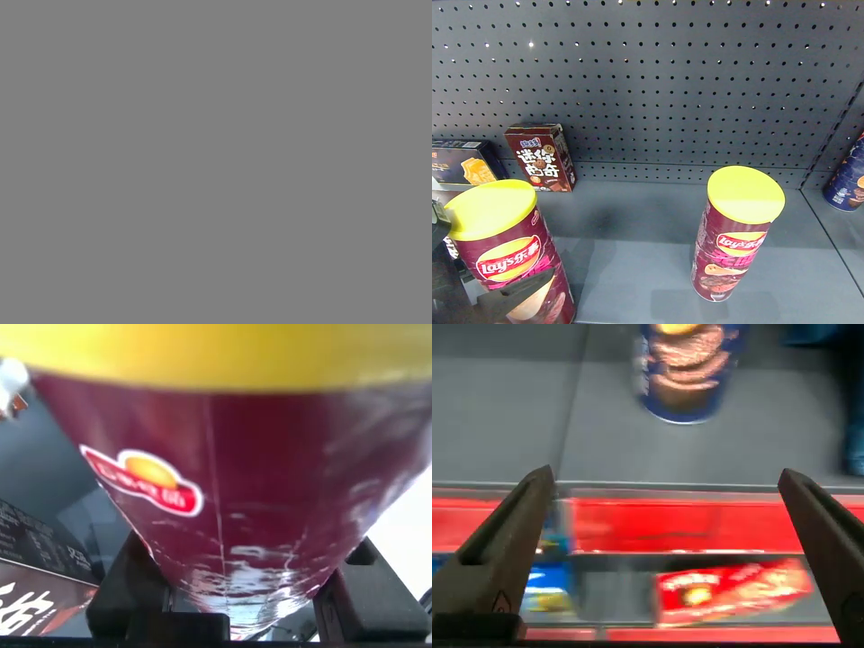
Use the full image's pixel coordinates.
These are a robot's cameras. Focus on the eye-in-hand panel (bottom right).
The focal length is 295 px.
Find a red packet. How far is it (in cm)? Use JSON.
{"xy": [733, 591], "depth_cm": 45.0}
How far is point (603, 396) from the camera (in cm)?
23.6
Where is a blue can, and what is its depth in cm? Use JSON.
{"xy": [691, 364], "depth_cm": 18.8}
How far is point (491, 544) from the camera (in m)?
0.080
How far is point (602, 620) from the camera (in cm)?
51.9
